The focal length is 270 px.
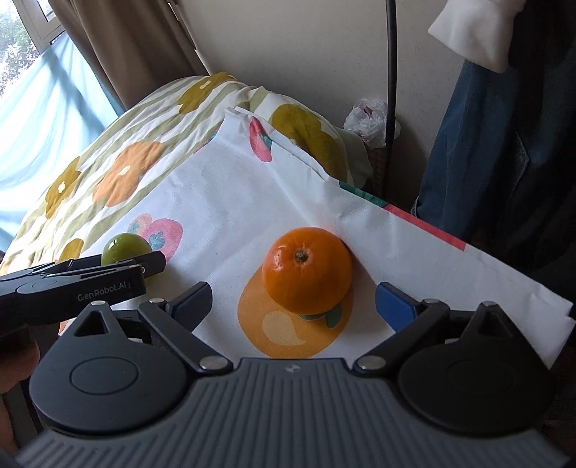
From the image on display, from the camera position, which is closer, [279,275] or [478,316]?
[478,316]

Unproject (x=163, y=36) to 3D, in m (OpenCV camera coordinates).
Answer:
(-0.640, -0.934, 0.994)

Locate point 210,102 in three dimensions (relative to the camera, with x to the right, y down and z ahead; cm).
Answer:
(-24.9, -37.2, 74.8)

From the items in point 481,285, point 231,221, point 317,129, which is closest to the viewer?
point 481,285

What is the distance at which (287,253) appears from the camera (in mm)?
162

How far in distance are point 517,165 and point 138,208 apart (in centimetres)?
41.0

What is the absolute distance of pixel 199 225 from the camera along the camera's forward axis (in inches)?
9.98

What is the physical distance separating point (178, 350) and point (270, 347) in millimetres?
125

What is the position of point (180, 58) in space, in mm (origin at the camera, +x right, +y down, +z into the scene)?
(-574, -853, 1124)

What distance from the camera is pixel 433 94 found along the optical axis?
0.520 m

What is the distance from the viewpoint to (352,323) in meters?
0.168

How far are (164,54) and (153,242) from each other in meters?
1.308

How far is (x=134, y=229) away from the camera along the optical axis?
0.277 m

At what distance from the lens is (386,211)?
14.7cm

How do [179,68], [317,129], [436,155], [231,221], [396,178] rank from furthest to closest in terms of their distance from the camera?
[179,68] > [396,178] > [317,129] > [436,155] > [231,221]

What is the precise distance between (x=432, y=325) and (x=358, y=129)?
690 millimetres

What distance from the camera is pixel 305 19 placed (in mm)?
592

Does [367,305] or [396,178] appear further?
[396,178]

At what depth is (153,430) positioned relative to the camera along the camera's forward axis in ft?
0.109

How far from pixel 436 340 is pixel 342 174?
20.40 inches

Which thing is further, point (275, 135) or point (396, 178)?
point (396, 178)

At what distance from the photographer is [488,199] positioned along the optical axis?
0.215m

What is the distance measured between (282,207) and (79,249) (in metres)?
0.660
